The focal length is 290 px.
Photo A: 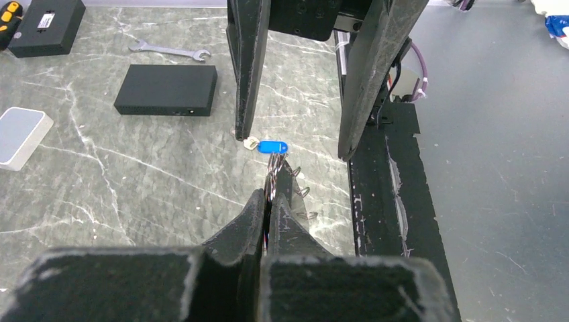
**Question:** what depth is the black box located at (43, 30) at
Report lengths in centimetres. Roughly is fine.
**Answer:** Approximately 58 cm

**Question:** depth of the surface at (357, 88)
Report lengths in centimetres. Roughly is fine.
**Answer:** Approximately 13 cm

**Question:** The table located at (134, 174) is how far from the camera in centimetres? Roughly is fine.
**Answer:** Approximately 45 cm

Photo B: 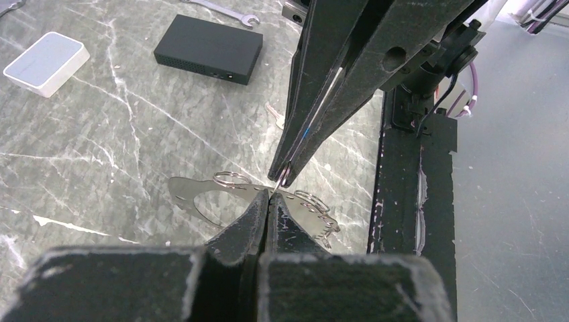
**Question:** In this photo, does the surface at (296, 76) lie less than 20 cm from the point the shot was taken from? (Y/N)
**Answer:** Y

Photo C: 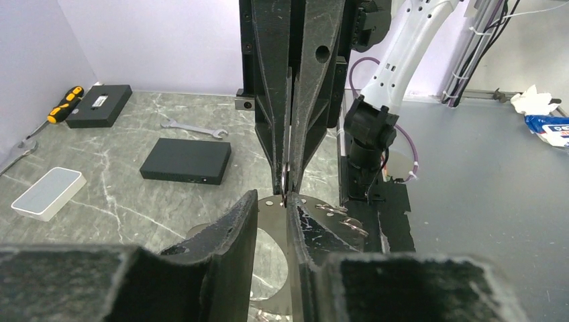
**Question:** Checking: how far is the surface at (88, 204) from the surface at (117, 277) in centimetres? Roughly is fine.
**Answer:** Approximately 61 cm

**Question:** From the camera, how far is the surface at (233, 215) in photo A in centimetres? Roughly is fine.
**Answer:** Approximately 42 cm

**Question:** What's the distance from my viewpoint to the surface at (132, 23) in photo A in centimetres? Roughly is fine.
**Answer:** Approximately 63 cm

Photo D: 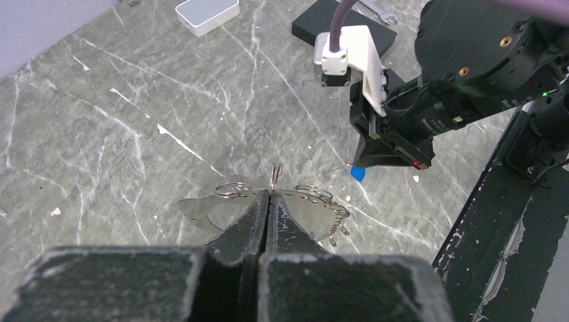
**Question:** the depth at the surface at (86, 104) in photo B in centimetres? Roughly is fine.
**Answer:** Approximately 44 cm

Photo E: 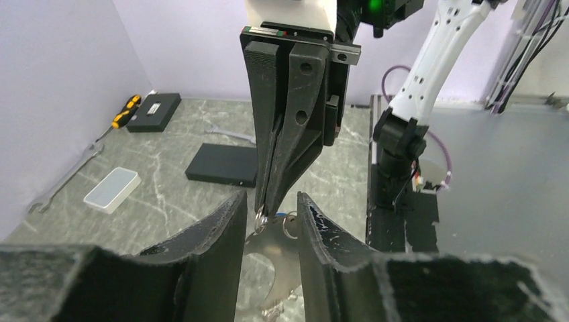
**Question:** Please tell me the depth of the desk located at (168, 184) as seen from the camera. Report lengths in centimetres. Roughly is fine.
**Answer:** Approximately 65 cm

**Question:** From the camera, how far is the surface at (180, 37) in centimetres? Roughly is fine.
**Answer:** Approximately 82 cm

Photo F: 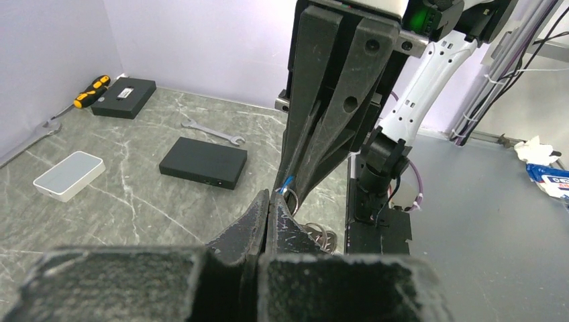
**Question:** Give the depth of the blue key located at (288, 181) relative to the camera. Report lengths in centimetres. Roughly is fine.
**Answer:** Approximately 18 cm

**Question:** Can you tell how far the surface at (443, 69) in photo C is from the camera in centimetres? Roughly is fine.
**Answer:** Approximately 74 cm

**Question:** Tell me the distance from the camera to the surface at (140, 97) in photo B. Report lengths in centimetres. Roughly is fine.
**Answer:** Approximately 46 cm

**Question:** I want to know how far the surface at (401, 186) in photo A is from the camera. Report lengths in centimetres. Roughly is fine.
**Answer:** Approximately 44 cm

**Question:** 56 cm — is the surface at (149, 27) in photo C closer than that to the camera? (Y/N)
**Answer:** N

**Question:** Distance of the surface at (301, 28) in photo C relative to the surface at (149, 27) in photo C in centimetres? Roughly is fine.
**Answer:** Approximately 73 cm

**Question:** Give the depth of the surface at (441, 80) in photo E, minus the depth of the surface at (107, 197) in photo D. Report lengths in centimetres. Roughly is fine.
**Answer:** 6 cm

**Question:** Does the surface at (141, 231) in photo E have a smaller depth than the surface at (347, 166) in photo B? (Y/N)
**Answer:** N

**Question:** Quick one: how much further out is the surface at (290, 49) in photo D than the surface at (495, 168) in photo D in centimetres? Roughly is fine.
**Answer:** Approximately 9 cm

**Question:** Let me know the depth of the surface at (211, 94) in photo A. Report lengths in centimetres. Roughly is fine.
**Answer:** Approximately 51 cm

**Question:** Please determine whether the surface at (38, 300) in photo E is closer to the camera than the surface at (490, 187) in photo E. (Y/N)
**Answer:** Y

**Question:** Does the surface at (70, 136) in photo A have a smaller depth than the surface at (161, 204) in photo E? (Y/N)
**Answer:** Y

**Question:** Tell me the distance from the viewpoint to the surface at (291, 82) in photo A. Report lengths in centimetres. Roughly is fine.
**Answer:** Approximately 55 cm

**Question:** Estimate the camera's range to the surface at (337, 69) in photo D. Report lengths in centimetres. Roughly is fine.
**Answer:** Approximately 23 cm

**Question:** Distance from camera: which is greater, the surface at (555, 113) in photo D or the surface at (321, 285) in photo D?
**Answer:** The surface at (555, 113) in photo D

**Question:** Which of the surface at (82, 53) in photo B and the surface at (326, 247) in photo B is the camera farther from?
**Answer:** The surface at (82, 53) in photo B

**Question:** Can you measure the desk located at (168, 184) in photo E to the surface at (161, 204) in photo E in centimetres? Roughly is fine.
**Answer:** Approximately 5 cm

